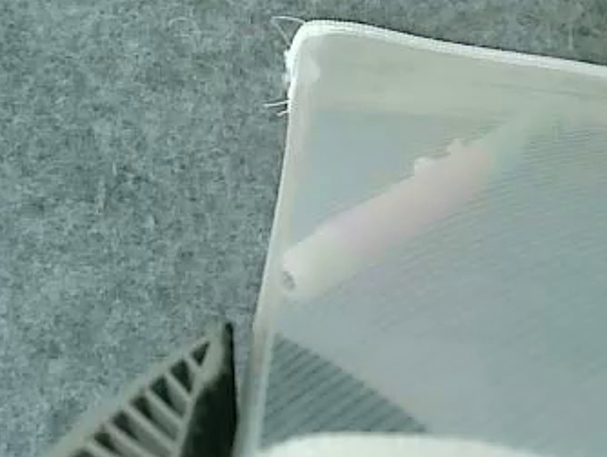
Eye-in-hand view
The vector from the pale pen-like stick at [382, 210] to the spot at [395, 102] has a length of 2.7 centimeters.
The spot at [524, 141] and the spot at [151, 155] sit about 11.9 centimeters from each other.
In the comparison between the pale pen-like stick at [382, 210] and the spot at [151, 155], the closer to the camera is the pale pen-like stick at [382, 210].
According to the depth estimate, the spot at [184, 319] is 25.8 centimeters from the camera.
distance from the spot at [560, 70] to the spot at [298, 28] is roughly 8.2 centimeters
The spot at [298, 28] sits 26.1 centimeters from the camera.
